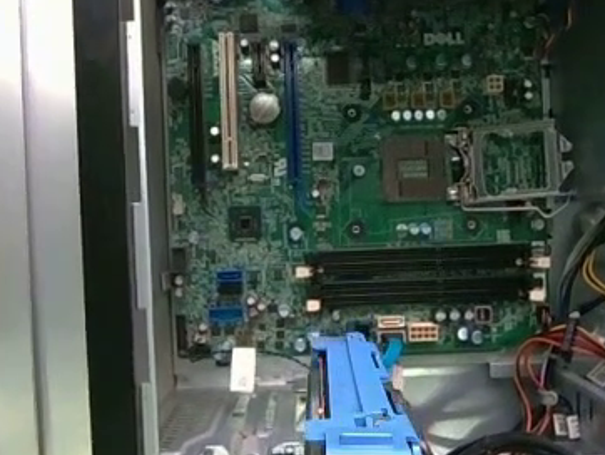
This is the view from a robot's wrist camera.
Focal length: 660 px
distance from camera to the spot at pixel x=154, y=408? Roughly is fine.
roughly 28 centimeters
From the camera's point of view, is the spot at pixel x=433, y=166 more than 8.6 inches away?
yep
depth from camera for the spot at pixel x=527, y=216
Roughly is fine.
roughly 43 centimeters
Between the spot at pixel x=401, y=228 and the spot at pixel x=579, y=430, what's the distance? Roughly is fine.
roughly 16 centimeters
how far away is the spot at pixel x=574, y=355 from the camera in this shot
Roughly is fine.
roughly 41 centimeters
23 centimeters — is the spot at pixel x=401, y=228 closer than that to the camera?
nope
